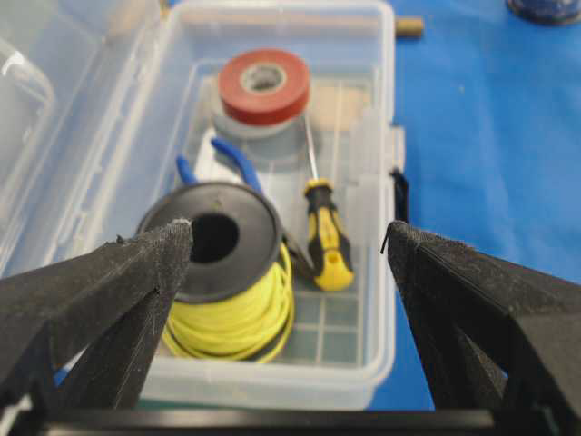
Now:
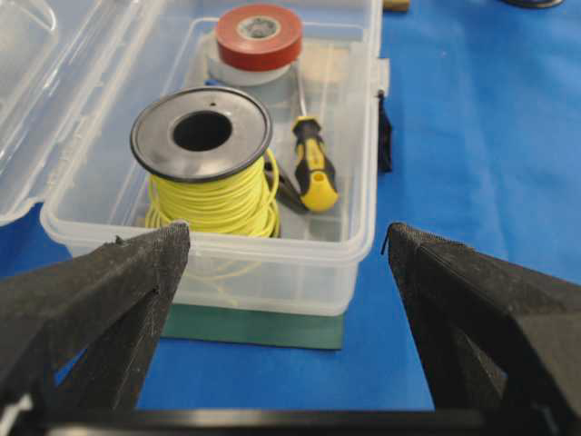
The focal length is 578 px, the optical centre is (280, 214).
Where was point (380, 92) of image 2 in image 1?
[396, 169]
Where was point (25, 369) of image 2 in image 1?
on the gripper
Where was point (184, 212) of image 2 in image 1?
[194, 322]
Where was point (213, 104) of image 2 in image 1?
[219, 202]
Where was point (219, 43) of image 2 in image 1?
[222, 98]
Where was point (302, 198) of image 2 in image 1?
[316, 279]
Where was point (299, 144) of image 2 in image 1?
[311, 213]
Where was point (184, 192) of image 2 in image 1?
[192, 308]
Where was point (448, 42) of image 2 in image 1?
[464, 72]
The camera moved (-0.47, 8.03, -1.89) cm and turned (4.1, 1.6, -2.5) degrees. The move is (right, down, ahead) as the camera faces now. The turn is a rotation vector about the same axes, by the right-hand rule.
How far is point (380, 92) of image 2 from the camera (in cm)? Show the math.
In image 1: (396, 169)
Lens distortion: small
Corrected for the turn = (396, 169) rotated by (-4.1, -1.6, 2.5) degrees = (380, 215)
Parallax in y = 215 − 92 = 123 px
Pixels from centre = 215 − 214 = 1 px
Depth = (focal length × move down − pixels from centre × move ahead) / parallax = (578 × 8.03 − 1 × (-1.89)) / 123 = (4641.34 − (-1.89)) / 123 = 4643.23 / 123 = 37.7 cm
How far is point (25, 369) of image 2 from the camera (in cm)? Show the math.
In image 1: it moves with the camera, so can't triangulate
Depth by eye ≈ 8.9 cm
